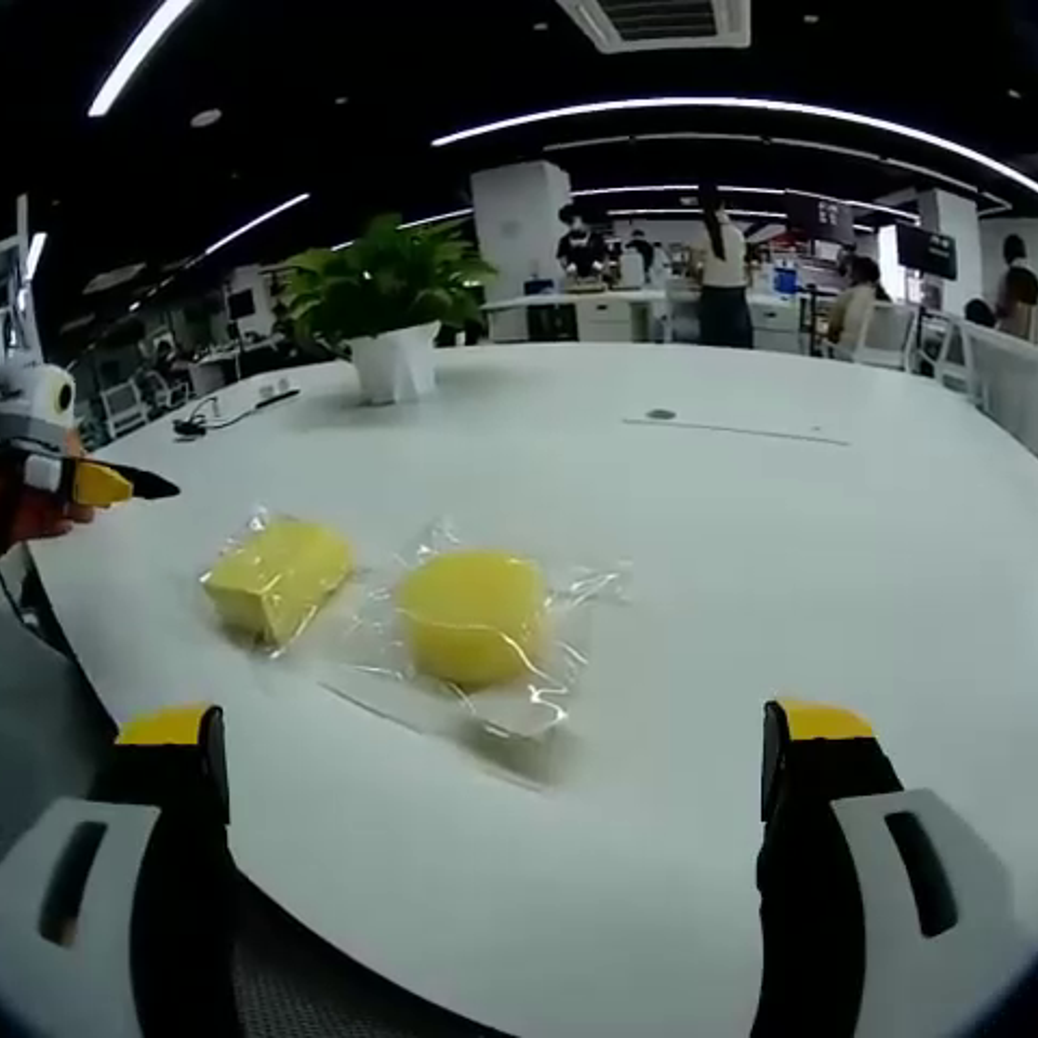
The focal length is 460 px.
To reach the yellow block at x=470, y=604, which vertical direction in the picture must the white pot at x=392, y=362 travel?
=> down
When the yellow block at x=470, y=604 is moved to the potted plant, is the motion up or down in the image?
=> up
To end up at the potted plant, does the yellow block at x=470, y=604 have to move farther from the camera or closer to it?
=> farther
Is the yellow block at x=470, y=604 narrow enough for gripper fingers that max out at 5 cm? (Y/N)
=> N
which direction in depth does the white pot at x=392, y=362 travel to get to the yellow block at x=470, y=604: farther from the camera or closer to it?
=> closer
